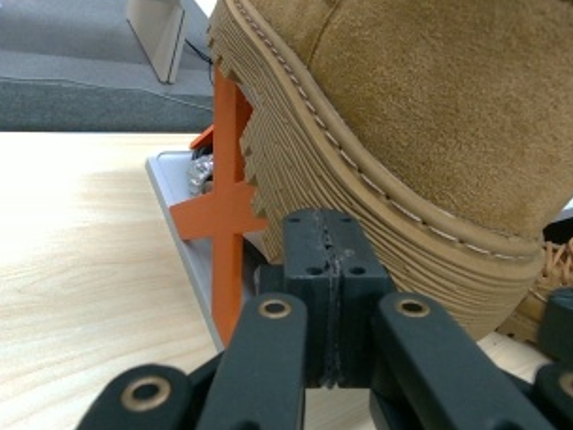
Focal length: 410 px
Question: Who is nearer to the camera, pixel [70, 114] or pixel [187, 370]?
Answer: Pixel [187, 370] is closest.

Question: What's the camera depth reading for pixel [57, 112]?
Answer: Somewhere near 4.4 ft.

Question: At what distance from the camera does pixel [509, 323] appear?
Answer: Approximately 1.4 ft.

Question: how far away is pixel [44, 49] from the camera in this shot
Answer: Maybe 5.0 ft.

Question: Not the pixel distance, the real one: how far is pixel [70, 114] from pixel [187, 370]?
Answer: They're about 4.4 ft apart.

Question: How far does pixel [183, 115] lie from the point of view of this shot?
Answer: Pixel [183, 115] sits about 5.2 ft away.

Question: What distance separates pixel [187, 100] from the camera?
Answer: That's 5.5 ft.

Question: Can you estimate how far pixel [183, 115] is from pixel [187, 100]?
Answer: Somewhere around 0.4 ft.

